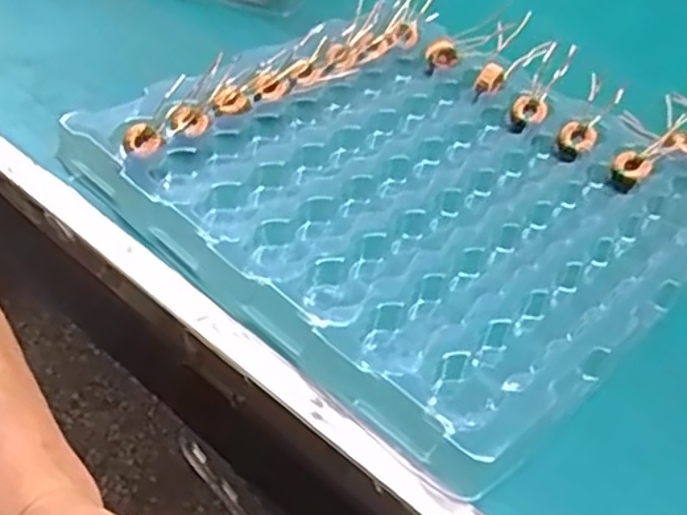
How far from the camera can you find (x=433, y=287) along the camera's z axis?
379 mm

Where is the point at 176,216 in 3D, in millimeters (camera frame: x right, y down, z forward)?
(-84, -21, 386)

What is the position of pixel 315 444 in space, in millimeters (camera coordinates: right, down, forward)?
(-12, 77, 320)

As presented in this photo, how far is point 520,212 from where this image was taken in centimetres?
43.0

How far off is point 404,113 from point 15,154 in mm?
237

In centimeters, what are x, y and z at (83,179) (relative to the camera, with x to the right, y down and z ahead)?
(-13.9, -4.2, 40.9)

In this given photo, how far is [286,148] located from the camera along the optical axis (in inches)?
17.53

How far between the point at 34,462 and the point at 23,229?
172 mm

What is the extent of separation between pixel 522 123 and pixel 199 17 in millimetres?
244

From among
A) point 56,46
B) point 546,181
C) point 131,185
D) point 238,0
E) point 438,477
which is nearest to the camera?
point 438,477

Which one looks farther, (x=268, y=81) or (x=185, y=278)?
(x=268, y=81)

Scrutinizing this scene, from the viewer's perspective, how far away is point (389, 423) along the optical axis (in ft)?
1.054

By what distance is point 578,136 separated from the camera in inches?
19.26

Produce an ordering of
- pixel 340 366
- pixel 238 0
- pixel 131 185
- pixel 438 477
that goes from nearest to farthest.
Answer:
pixel 438 477 < pixel 340 366 < pixel 131 185 < pixel 238 0

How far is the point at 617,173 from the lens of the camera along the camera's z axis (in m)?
0.477

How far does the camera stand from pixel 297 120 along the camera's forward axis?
1.564ft

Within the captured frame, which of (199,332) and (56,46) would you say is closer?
(199,332)

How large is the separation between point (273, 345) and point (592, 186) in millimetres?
231

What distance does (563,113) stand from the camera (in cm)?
50.8

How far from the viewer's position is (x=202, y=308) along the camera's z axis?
13.95 inches

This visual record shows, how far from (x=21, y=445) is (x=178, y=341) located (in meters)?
0.091

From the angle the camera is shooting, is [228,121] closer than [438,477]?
No

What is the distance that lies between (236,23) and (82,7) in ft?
0.378
